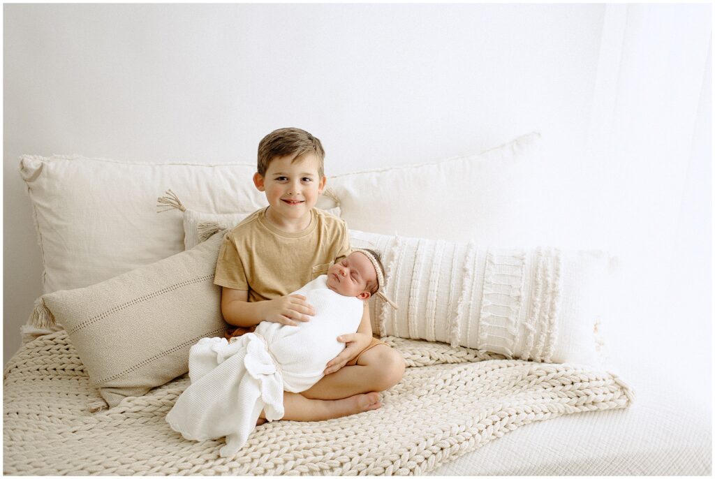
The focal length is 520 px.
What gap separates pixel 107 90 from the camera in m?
1.61

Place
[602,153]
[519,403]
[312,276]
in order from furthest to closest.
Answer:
[602,153]
[312,276]
[519,403]

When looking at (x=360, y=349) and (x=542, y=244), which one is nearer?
(x=360, y=349)

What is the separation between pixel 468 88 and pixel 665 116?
2.02ft

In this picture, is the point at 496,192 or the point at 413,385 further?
the point at 496,192

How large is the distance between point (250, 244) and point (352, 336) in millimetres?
345

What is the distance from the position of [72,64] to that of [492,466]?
1602mm

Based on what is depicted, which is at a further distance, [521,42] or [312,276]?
[521,42]

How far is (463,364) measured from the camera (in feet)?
4.20

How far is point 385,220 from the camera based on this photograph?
1562 millimetres

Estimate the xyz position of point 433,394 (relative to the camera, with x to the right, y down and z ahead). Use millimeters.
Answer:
(173, 351, 1171)

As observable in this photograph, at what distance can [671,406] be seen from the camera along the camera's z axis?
1.10 m

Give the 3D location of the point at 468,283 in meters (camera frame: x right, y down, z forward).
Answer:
(0.28, 0.11, 1.30)

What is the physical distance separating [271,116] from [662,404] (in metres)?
1.36

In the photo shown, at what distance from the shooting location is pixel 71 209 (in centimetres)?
142

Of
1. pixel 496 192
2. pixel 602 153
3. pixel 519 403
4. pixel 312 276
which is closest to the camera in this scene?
pixel 519 403

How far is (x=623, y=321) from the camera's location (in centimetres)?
171

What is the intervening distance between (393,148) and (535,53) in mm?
600

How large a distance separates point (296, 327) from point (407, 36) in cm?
110

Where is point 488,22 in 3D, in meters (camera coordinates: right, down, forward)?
(0.45, -0.74, 1.77)

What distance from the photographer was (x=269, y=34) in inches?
65.5

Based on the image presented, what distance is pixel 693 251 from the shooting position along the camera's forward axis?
4.66 feet

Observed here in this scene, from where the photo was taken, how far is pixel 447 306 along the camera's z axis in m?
1.31
